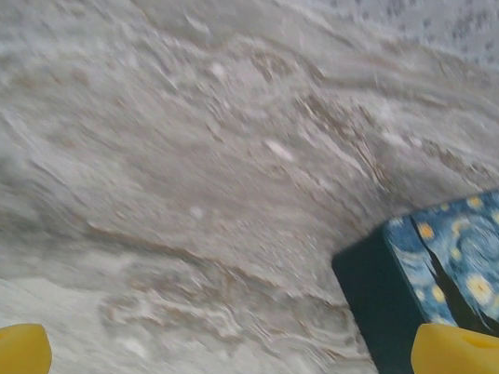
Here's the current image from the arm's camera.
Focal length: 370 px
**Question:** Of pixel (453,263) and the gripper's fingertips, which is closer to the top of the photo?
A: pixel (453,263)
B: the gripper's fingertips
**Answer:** A

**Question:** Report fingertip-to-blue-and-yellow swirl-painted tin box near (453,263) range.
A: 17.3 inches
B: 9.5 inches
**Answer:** B

